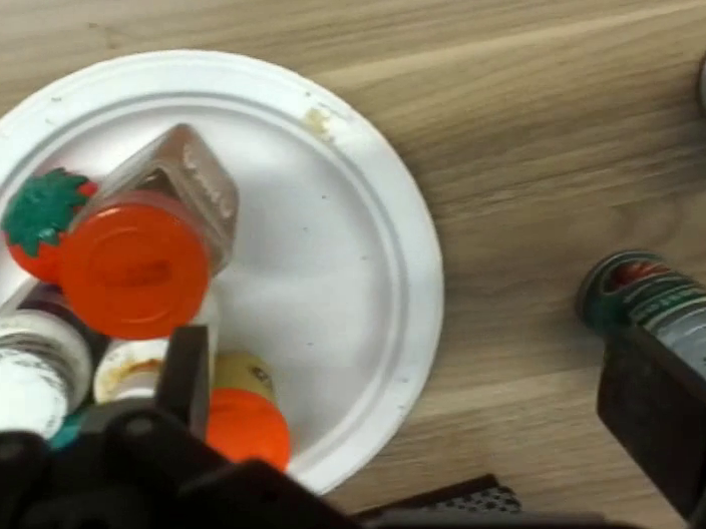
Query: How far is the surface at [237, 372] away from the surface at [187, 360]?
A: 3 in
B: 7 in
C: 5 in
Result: B
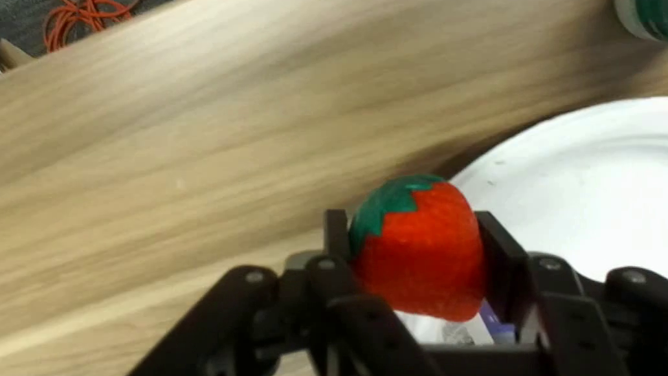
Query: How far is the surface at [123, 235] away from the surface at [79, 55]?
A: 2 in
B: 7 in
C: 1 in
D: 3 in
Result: D
